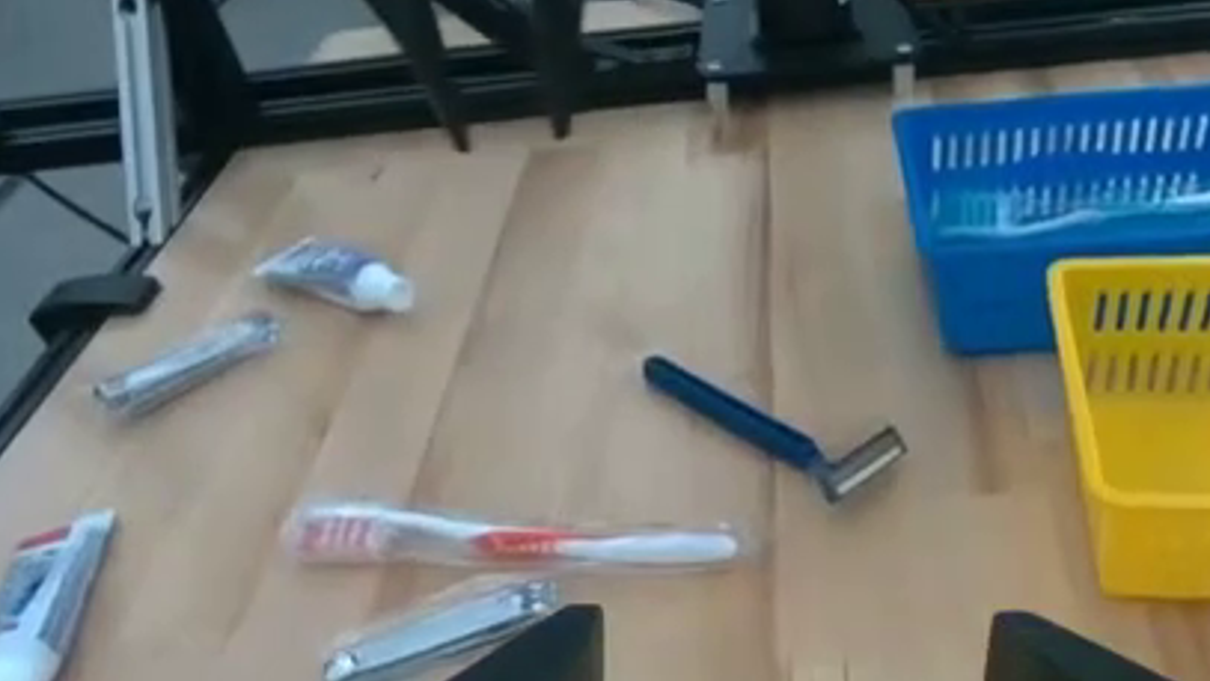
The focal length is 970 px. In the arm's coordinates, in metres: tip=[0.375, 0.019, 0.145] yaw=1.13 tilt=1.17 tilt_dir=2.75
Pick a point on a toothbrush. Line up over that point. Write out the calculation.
Toothbrush: pixel (1149, 209)
Going straight down, the gripper lands: below the image
Error right in the image: about 0.134 m
Error up in the image: about 0.255 m
Image right, in the arm's axes = (cos(yaw), sin(yaw)) = (cos(1.13), sin(1.13)) = (0.427, 0.904)
Image up, in the arm's axes = (-sin(yaw), cos(yaw)) = (-0.904, 0.427)
Move = error right * image right + error up * image up = 0.134 * (0.427, 0.904) + 0.255 * (-0.904, 0.427) = (-0.173, 0.230) m
Target = tip + move = (0.375, 0.019) + (-0.173, 0.230) = (0.202, 0.249) m
Distance to move = sqrt((-0.173)^2 + 0.230^2) = 0.288 m
Already lined up (within 0.02 m)? 0.288 >= 0.02, so no
